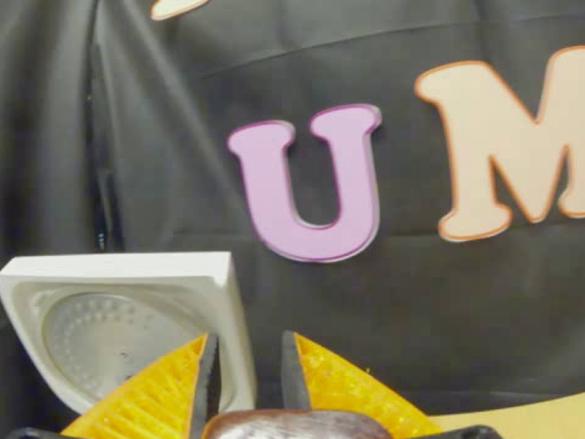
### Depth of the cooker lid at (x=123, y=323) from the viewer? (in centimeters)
I'd say 30.3 centimeters.

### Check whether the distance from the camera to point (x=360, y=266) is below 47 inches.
yes

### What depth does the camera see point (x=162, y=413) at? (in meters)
I'd estimate 0.085 meters.

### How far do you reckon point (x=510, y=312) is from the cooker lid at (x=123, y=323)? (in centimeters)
Estimated: 59.8 centimeters.

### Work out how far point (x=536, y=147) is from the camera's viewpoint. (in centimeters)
Looks like 55.0 centimeters.

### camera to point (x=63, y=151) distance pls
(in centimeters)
About 72.1 centimeters.

